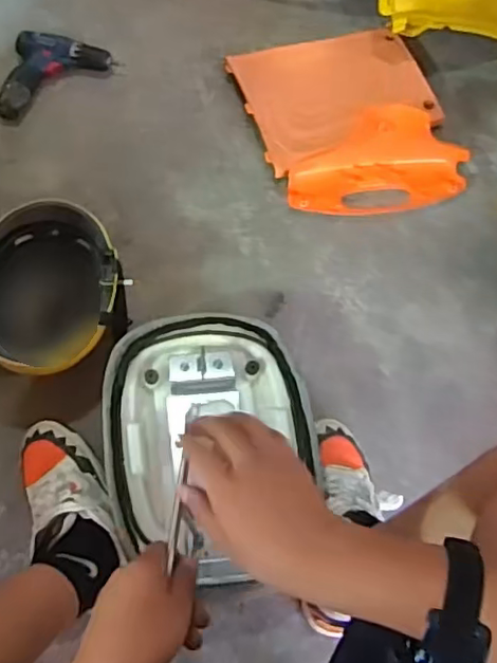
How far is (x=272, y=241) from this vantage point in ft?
3.410

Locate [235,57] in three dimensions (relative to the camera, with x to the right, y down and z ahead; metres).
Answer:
(-0.026, -0.507, 1.146)

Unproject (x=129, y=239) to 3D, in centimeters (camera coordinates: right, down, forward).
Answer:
(-19.3, -14.9, 99.4)

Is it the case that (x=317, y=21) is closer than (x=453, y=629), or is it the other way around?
(x=453, y=629)

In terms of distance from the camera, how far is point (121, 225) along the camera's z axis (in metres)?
1.003

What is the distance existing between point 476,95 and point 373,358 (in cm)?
58.8

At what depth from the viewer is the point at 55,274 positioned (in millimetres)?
930

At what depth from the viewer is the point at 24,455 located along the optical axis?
823 millimetres

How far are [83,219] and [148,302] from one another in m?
0.166

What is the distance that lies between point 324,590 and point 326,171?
29.76 inches

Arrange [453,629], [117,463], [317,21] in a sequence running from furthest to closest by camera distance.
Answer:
[317,21] > [117,463] > [453,629]

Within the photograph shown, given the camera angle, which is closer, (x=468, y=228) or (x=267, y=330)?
(x=267, y=330)

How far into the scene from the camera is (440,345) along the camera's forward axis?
1011mm

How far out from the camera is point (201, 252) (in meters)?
1.020

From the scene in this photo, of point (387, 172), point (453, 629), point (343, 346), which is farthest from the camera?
point (387, 172)

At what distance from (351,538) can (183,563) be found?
0.164 metres

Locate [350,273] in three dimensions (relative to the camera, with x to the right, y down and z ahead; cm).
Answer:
(16.9, -10.0, 108.4)

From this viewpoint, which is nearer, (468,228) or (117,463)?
(117,463)

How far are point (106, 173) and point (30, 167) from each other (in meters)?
0.132

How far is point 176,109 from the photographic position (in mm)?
1120

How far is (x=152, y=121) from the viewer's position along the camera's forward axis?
110.9 centimetres

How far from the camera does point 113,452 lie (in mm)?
803

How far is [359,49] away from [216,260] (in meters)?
0.487
